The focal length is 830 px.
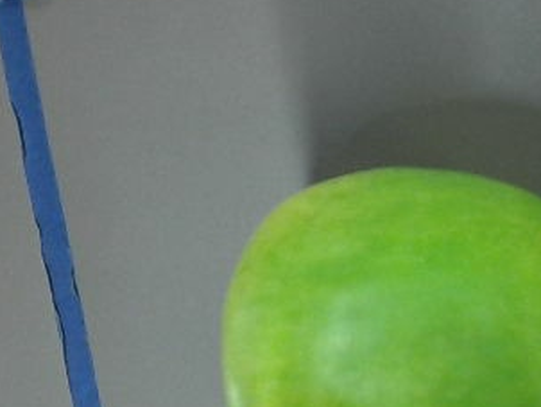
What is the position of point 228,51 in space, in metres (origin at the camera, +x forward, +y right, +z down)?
(0.202, -0.010, -0.037)

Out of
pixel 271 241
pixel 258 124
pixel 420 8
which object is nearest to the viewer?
pixel 271 241

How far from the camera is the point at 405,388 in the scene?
0.124 m

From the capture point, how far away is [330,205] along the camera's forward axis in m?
0.144

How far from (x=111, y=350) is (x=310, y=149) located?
0.087 meters

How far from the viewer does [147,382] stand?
0.240 meters

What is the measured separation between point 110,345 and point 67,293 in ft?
0.062

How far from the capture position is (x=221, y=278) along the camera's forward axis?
22.0 centimetres

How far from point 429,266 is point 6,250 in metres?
0.153

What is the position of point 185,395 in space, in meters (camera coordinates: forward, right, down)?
(0.236, -0.023, 0.053)

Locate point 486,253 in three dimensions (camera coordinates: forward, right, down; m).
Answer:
(0.132, 0.035, 0.008)

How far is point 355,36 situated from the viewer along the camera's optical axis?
18.8cm

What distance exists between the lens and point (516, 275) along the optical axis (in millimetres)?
130

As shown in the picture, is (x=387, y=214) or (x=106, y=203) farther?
(x=106, y=203)

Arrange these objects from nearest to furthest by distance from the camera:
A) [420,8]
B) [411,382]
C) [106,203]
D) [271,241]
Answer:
[411,382] < [271,241] < [420,8] < [106,203]

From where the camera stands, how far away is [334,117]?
19.6 cm

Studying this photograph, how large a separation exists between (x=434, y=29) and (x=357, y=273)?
74 mm

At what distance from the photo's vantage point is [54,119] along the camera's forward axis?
0.228 m

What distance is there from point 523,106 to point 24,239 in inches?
5.65

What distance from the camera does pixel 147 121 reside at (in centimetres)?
21.6

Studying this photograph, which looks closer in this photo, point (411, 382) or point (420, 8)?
point (411, 382)

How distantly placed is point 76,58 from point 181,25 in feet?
0.106
